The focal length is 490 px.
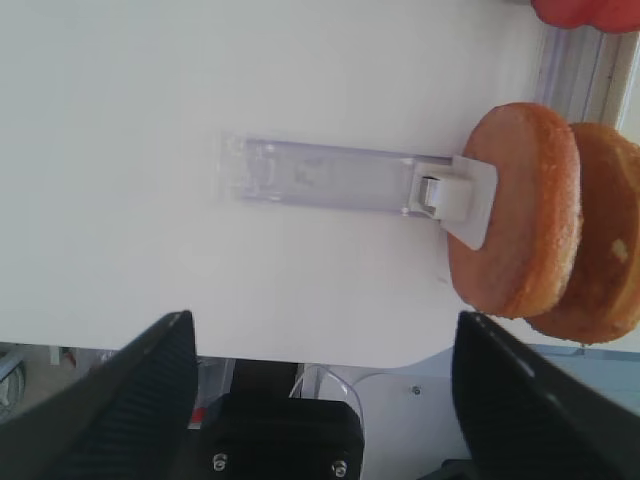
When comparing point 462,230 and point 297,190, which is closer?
point 462,230

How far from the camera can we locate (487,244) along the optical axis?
0.210 metres

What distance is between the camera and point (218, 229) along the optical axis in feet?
0.872

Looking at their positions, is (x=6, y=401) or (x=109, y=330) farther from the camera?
(x=6, y=401)

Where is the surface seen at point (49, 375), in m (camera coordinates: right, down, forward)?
(-0.559, 0.324, 1.017)

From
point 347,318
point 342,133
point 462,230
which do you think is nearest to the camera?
point 462,230

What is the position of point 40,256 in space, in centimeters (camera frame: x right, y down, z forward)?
(-15.0, 2.0, 26.4)

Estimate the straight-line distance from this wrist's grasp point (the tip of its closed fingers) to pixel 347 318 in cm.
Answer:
16.6

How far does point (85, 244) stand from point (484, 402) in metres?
0.229

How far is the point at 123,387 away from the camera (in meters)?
0.083

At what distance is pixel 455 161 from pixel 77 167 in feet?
0.639

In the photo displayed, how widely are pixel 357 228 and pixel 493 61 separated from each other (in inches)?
4.42

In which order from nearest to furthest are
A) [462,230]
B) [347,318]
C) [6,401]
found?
1. [462,230]
2. [347,318]
3. [6,401]

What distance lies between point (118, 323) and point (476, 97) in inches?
9.08

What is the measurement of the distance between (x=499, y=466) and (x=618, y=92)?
0.722 feet

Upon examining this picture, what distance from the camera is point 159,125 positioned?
0.252 m

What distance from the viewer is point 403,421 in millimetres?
545

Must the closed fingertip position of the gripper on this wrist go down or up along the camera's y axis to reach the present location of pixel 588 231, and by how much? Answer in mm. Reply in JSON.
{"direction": "up", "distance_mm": 23}

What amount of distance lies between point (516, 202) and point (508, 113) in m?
0.041

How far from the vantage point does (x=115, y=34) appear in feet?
0.791

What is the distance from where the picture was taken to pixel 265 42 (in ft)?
0.808

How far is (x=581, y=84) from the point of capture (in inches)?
10.17

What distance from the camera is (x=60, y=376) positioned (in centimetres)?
101.7

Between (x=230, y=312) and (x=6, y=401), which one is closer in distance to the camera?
(x=230, y=312)

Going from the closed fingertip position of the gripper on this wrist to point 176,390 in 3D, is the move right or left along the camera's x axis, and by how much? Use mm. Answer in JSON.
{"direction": "left", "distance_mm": 32}

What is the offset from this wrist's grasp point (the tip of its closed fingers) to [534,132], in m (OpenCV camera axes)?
(0.078, -0.060, 0.062)

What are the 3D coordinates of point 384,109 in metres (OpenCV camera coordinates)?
(0.033, -0.057, 0.257)
